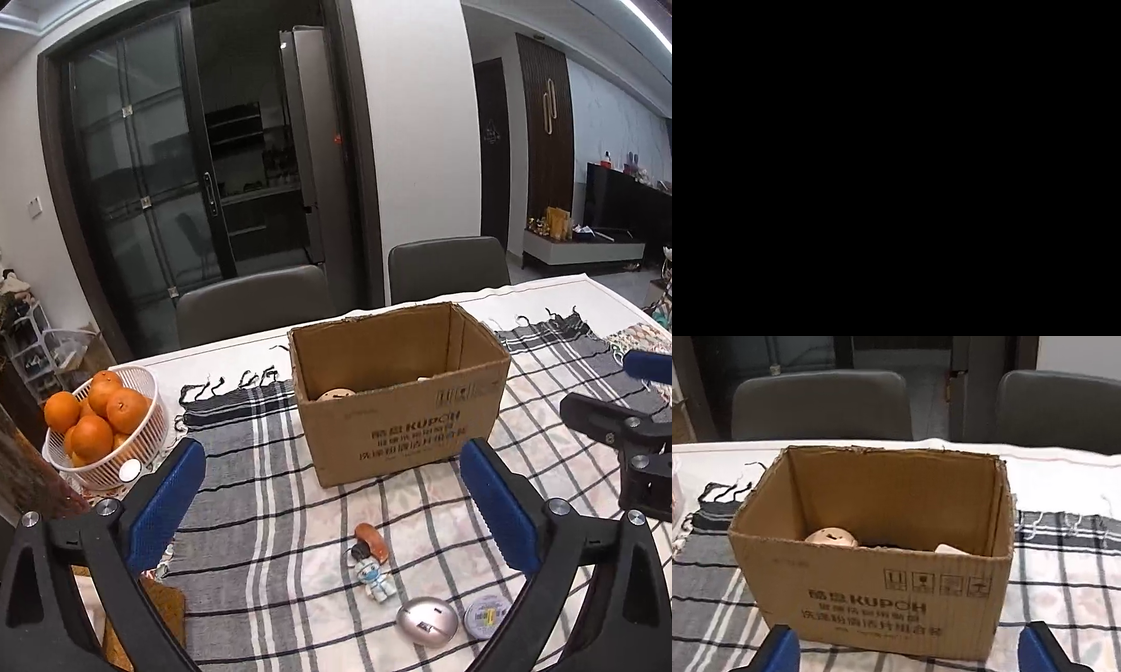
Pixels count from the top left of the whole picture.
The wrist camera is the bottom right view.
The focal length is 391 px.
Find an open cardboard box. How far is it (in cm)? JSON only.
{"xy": [883, 574], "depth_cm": 28.9}
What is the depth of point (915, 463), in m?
0.388
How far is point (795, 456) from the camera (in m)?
0.402
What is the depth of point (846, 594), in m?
0.315
